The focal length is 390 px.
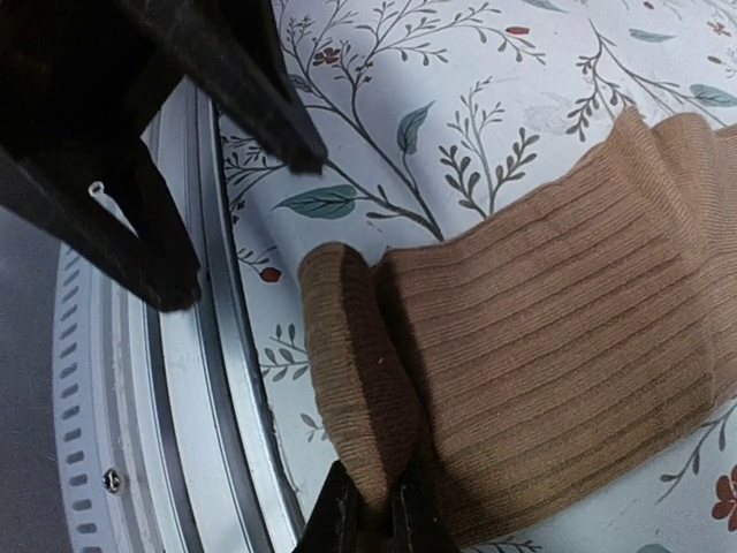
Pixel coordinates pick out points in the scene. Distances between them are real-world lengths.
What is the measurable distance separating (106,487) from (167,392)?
50 mm

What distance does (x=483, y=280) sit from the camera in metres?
0.108

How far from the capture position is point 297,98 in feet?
0.289

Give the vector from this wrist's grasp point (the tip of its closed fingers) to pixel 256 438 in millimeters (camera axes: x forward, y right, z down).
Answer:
(22, -38, 0)

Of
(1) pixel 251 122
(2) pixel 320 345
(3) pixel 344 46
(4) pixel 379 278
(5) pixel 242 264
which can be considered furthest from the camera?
(3) pixel 344 46

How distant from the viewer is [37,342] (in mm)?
170

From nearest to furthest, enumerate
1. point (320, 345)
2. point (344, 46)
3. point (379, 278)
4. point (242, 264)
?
1. point (320, 345)
2. point (379, 278)
3. point (242, 264)
4. point (344, 46)

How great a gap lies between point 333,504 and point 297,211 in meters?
0.104

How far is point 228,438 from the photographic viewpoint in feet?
0.390

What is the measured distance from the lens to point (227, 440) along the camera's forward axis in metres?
0.118

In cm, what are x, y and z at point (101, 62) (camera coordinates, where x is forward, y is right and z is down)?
(8.3, -7.7, -6.1)

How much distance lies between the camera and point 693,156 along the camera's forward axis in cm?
9.3

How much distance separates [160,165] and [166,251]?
0.128 meters

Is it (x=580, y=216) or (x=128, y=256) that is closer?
(x=128, y=256)

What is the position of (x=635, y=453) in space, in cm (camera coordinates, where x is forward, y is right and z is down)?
(7.8, 6.8, 4.6)

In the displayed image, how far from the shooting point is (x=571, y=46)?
13.9 cm

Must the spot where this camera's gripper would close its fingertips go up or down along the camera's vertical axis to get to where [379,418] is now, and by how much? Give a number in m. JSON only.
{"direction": "up", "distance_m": 0.021}

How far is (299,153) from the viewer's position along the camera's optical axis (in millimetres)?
73

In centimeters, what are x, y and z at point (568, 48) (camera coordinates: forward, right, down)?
(13.9, 8.8, -10.0)

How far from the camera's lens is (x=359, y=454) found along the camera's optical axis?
7.8 cm

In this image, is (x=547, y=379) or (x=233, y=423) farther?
(x=233, y=423)

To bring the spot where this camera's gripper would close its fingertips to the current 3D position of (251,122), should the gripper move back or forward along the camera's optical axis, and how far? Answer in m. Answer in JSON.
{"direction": "back", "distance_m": 0.026}

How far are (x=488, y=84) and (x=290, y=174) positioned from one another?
8.9 centimetres

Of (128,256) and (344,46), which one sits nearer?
(128,256)

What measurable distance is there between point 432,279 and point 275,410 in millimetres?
64

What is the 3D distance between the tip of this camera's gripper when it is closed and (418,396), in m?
0.024

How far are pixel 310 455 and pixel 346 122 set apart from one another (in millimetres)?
127
